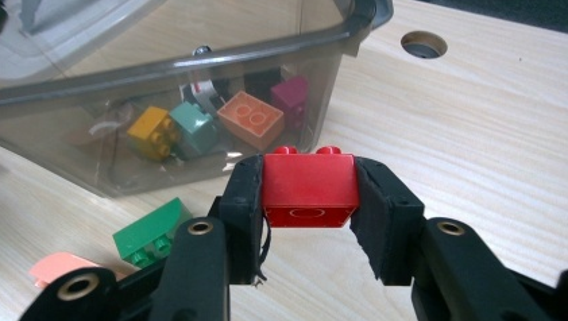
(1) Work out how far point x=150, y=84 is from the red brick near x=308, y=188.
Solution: 8.5 cm
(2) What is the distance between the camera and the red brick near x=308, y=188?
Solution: 9.6 cm
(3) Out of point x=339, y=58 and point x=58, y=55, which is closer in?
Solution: point x=339, y=58
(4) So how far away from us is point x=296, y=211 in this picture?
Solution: 10.0 cm
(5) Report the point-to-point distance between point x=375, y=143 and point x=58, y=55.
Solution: 27.7 cm
